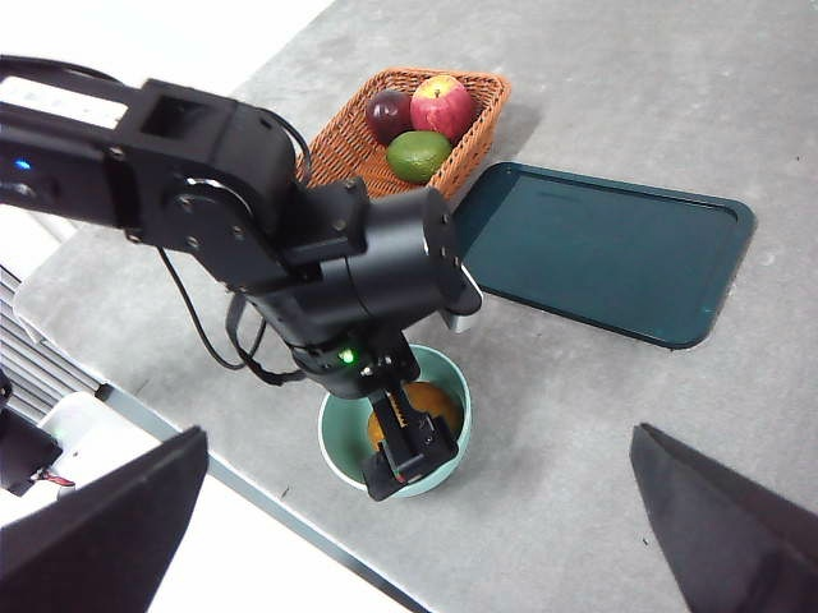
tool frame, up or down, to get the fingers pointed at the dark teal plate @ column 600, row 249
Shift down.

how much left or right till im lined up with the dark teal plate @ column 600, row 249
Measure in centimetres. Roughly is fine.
Estimate: 16 cm to the right.

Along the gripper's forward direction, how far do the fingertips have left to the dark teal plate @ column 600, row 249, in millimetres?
I'd say 403 mm.

